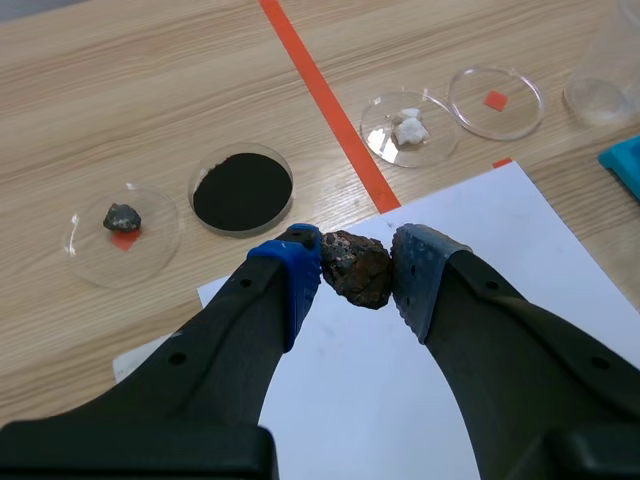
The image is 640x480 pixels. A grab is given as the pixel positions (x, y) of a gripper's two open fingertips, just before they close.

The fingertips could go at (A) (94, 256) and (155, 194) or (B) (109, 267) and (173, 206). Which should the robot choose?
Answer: A

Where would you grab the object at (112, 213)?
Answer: [[101, 244], [150, 207]]

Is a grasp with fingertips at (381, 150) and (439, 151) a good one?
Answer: No

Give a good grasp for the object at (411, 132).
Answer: [[380, 129], [436, 131]]

